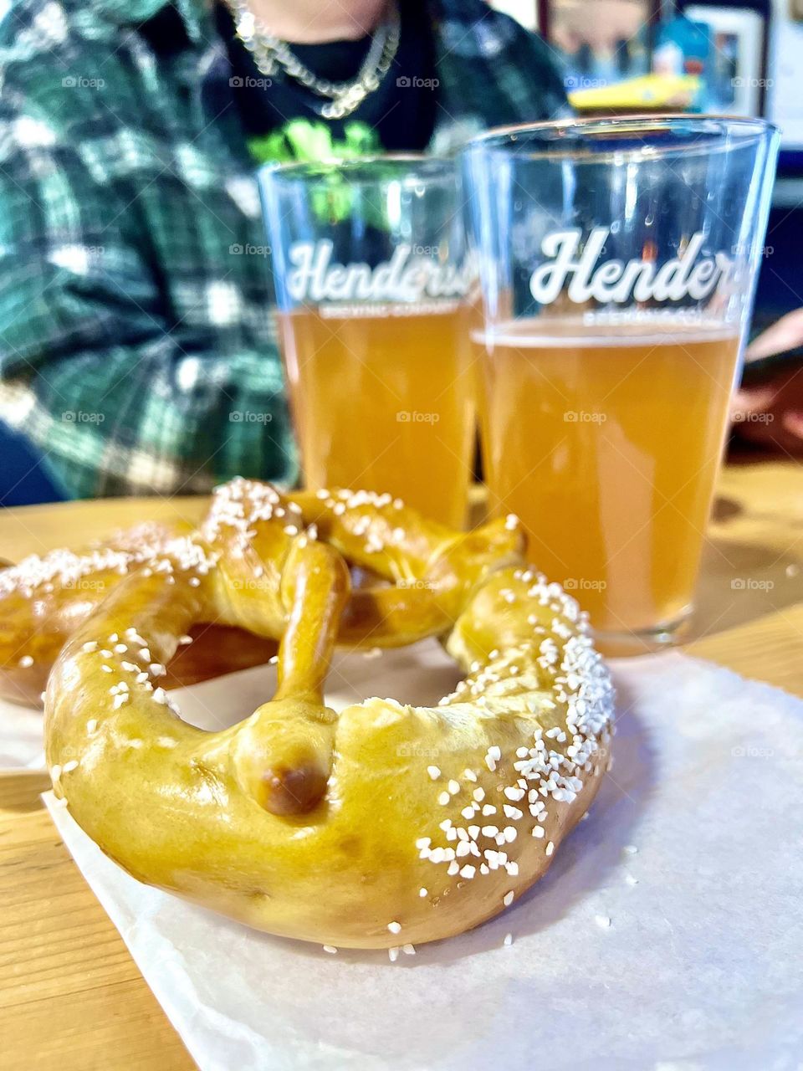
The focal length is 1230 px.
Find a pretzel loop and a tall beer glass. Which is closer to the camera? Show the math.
Pretzel loop: at (320, 768), depth ≈ 25.0 cm
Tall beer glass: at (615, 343), depth ≈ 35.4 cm
Comparison: 25.0 < 35.4
Closer to the camera: pretzel loop
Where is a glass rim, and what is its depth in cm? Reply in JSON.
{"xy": [624, 127], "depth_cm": 33.6}
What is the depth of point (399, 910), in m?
0.252
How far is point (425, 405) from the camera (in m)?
0.430
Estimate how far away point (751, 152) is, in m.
0.346
